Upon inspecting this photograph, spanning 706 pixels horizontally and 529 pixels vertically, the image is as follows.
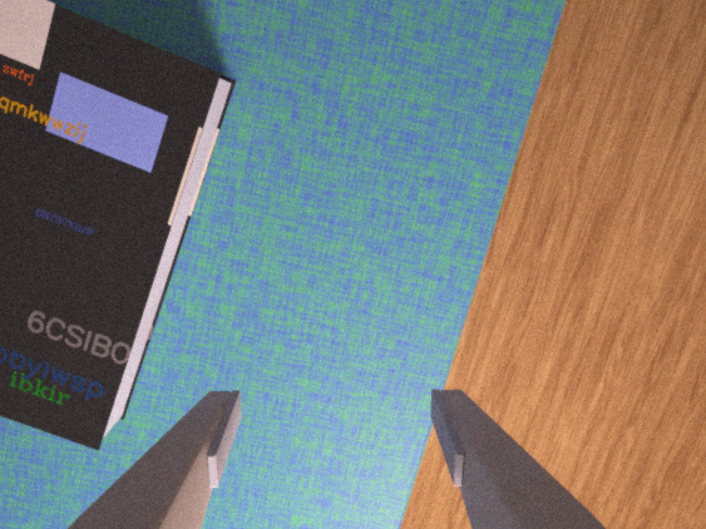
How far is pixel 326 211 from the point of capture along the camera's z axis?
0.270 meters

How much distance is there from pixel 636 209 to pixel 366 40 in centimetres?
77.9

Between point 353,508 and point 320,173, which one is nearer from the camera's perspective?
point 320,173

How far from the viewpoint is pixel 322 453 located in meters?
0.301

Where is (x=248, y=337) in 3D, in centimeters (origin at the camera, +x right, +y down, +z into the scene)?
(-5.6, 3.9, 28.5)

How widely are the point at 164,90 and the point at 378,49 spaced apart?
0.322 ft

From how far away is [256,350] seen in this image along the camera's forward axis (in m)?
0.287

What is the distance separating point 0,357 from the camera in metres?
0.254

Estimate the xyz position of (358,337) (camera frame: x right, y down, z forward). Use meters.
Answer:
(0.003, 0.039, 0.286)

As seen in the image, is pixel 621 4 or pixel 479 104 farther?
pixel 621 4

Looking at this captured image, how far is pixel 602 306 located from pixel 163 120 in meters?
0.867

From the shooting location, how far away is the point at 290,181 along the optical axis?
26.7 centimetres

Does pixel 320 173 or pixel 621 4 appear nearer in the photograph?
pixel 320 173

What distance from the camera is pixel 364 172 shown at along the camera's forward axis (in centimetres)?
26.6

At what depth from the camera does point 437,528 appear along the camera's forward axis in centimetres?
102.3

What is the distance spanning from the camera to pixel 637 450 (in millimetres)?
985

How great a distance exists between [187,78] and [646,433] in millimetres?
1035
